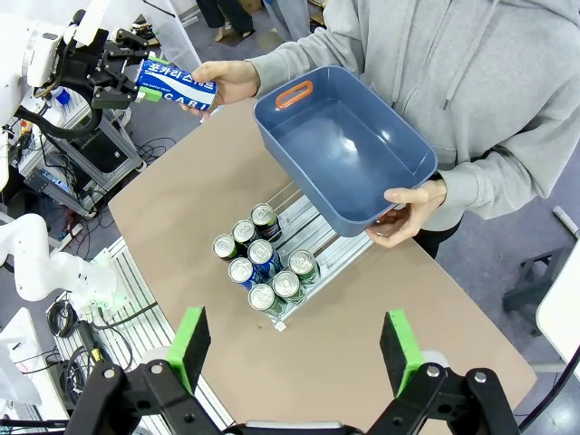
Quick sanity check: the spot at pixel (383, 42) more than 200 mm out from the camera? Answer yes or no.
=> Yes
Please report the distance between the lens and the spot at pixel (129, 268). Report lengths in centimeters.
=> About 100.7 cm
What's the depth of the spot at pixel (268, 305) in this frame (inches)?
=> About 23.9 in
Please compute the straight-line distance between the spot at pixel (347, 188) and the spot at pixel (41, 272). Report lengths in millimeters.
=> About 755 mm
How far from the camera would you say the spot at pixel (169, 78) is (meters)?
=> About 0.436 m
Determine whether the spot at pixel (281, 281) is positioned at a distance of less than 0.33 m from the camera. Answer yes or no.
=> No
